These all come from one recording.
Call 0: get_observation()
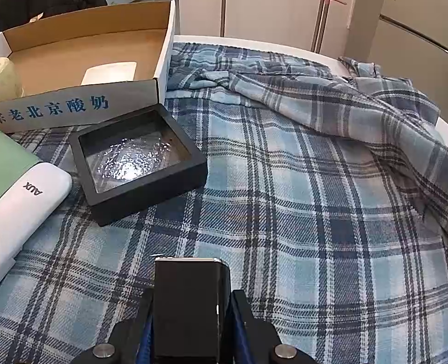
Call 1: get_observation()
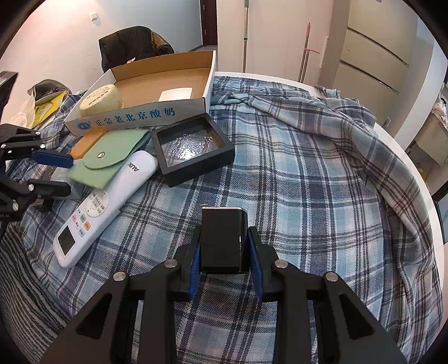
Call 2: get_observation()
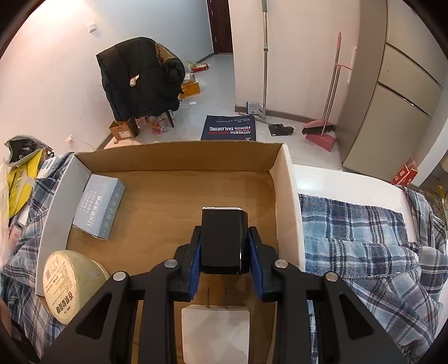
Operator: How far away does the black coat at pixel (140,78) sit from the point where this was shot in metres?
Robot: 0.896 m
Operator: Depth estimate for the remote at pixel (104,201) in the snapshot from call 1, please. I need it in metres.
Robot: 0.125 m
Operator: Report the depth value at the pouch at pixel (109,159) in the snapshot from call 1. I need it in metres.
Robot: 0.148 m
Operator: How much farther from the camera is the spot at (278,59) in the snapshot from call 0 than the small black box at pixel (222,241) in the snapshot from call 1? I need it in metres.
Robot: 0.193 m
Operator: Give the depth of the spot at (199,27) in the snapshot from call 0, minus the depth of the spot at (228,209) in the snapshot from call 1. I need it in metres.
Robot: 1.365 m
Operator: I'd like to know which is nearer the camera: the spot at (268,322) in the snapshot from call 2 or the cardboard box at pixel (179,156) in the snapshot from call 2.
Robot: the spot at (268,322) in the snapshot from call 2
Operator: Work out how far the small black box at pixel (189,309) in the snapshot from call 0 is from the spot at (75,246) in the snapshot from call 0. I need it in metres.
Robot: 0.079 m
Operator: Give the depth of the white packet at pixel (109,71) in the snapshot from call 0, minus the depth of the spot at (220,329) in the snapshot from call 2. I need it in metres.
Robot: 0.129 m
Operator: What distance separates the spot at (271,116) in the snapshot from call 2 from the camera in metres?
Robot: 1.400 m
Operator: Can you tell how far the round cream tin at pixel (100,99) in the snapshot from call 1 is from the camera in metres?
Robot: 0.170 m
